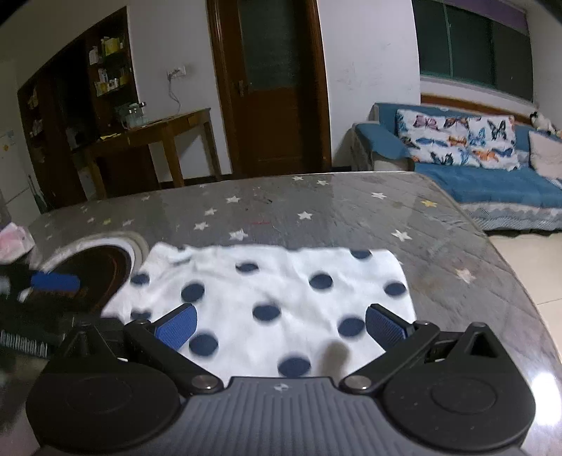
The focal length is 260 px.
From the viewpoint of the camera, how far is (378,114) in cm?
169.0

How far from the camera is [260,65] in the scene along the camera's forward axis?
188.1 cm

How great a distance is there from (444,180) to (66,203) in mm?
4115

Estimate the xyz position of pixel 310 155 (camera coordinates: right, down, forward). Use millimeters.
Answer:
(272, -804, 2275)

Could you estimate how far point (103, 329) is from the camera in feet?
0.264

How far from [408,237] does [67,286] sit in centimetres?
39.1

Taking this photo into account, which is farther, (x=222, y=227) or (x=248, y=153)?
(x=248, y=153)

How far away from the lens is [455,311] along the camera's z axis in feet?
0.632

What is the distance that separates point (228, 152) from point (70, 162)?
2376 mm

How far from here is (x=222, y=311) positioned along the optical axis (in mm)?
186

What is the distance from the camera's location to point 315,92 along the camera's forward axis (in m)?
1.955

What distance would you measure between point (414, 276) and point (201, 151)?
7.384 feet

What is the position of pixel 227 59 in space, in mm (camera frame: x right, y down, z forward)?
(-436, -1503, 1703)

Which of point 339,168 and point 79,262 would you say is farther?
point 339,168

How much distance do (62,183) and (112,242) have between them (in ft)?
11.426

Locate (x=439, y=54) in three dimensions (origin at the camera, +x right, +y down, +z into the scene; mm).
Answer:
(1698, -2015, 1824)

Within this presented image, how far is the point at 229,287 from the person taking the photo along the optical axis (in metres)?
0.204

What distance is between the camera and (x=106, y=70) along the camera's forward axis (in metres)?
1.827

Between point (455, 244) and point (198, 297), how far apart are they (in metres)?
0.295

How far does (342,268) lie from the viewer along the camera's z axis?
219 mm

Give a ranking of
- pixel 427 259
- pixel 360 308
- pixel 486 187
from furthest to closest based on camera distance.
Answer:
pixel 486 187
pixel 427 259
pixel 360 308

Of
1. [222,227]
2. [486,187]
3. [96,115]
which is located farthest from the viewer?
[96,115]

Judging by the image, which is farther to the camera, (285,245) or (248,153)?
(248,153)
